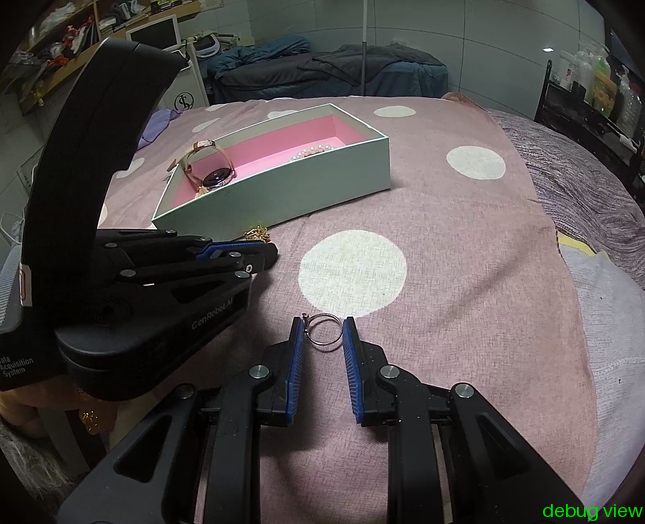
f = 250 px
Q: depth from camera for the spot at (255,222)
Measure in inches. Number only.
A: 7.6
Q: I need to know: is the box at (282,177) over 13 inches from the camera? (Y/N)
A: N
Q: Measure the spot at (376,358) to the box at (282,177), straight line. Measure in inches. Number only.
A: 5.5
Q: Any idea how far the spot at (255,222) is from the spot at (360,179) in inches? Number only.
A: 3.6
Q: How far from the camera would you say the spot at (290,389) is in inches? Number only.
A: 2.9
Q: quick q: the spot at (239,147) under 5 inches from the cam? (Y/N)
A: N
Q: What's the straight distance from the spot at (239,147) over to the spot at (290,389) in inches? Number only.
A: 11.4
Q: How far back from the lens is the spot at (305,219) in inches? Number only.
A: 7.9
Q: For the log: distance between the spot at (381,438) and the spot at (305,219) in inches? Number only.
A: 6.5
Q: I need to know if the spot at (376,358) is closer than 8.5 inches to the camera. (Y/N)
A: Y
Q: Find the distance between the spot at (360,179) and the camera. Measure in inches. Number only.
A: 7.6
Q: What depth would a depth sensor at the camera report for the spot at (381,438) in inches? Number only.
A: 3.4
